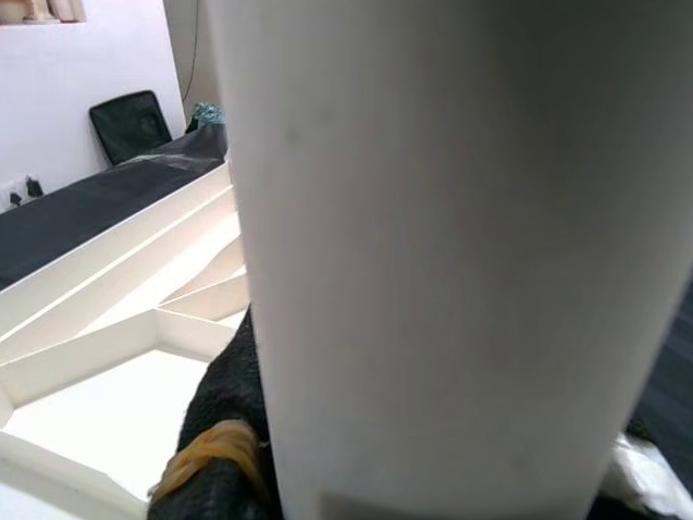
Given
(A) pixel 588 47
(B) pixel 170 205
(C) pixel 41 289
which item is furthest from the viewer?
(B) pixel 170 205

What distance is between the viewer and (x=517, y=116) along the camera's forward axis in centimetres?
3.9

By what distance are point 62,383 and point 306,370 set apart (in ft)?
0.851

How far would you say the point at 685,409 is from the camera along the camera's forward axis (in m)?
0.263

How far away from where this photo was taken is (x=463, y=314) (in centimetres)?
4.7

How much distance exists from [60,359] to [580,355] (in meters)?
0.283

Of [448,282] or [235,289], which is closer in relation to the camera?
[448,282]

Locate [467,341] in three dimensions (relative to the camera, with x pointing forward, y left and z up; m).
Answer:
(0.049, -0.013, -0.009)

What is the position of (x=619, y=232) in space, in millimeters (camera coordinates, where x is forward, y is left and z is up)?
(44, -27, 3)

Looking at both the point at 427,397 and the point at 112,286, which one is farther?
the point at 112,286

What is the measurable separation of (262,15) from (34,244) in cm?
42.7

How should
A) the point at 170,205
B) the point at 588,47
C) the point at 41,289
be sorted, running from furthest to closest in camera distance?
the point at 170,205
the point at 41,289
the point at 588,47

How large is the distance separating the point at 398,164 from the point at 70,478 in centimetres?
21.9

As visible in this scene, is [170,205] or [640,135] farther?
[170,205]

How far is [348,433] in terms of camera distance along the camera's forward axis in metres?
0.057

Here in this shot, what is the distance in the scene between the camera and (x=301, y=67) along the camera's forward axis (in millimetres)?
41

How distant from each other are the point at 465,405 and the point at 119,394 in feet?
0.813

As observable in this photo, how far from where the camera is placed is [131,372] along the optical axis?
0.261 m

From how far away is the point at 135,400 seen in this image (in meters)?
0.244

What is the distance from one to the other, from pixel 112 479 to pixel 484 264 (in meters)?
0.202

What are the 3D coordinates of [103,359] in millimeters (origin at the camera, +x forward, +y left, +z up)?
(266, 146, -60)

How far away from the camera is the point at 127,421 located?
0.757 feet

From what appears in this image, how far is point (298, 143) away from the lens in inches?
1.74
